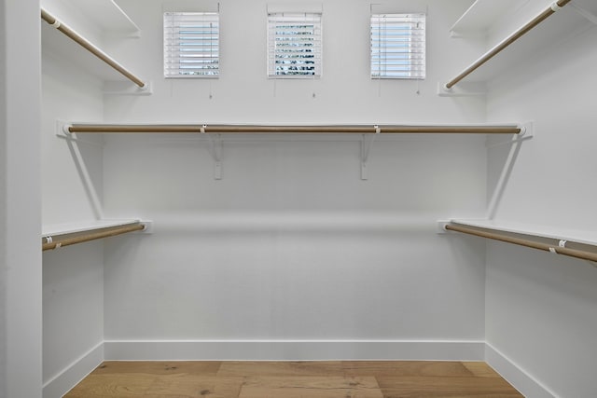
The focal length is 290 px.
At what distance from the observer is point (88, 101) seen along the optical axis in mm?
1792

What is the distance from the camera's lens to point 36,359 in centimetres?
74

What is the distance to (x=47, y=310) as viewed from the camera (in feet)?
4.91

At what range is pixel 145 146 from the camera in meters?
1.93

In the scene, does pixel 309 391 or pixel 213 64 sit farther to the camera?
pixel 213 64

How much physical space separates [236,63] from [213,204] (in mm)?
944

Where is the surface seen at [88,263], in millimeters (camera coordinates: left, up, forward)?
(1277, -391, 1784)

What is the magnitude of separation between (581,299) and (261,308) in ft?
5.45

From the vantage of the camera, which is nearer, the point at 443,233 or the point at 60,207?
the point at 60,207

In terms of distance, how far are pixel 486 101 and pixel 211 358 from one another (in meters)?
2.48

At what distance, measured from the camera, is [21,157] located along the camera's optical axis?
27.4 inches

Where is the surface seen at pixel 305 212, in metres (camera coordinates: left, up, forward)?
(-0.05, -0.09, 1.95)

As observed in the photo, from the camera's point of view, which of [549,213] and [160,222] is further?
[160,222]

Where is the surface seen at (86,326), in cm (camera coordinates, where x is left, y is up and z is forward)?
(129, -77, 178)

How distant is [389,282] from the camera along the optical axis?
1.96m

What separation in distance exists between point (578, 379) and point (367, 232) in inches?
46.4

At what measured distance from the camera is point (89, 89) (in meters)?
1.80

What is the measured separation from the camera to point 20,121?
697 millimetres

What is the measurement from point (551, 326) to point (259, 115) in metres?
1.98

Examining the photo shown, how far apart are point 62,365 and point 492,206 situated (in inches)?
106

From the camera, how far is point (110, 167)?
193 centimetres
